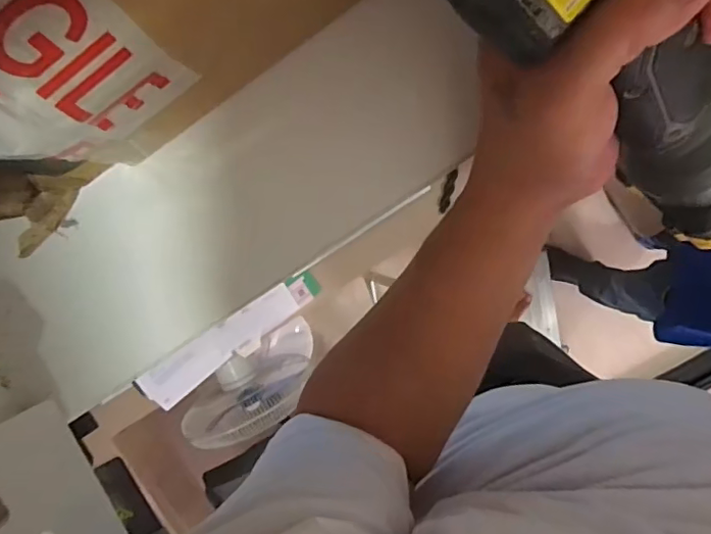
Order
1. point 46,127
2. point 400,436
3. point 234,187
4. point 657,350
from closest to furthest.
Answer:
point 46,127, point 234,187, point 400,436, point 657,350

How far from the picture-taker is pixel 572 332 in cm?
203.7

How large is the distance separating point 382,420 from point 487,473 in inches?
3.09

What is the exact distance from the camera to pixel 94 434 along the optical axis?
133.7 centimetres

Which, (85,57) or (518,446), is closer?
(85,57)

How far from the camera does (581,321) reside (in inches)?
79.64

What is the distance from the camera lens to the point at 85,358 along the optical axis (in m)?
0.33

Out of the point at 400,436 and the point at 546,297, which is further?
the point at 546,297

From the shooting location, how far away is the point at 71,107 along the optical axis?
0.676 ft

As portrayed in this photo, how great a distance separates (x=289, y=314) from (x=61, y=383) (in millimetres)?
962

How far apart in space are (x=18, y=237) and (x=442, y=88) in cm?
23.6

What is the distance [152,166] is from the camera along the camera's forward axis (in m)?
0.31

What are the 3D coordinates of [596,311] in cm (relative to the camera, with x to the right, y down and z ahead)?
(84.0, 16.3, 199.8)

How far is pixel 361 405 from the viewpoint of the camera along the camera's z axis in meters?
0.36

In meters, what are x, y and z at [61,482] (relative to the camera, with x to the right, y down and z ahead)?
(-0.160, 0.118, 0.303)

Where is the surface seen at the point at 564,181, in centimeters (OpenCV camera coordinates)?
(9.0, -3.6, 24.8)

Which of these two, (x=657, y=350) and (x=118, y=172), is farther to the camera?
(x=657, y=350)

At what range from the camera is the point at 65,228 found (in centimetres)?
31.7

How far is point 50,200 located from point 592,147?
0.27 m

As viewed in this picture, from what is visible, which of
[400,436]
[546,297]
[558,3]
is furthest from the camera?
[546,297]

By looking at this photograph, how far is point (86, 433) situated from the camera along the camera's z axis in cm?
131.1

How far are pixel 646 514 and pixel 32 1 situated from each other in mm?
338

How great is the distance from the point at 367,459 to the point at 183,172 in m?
0.19
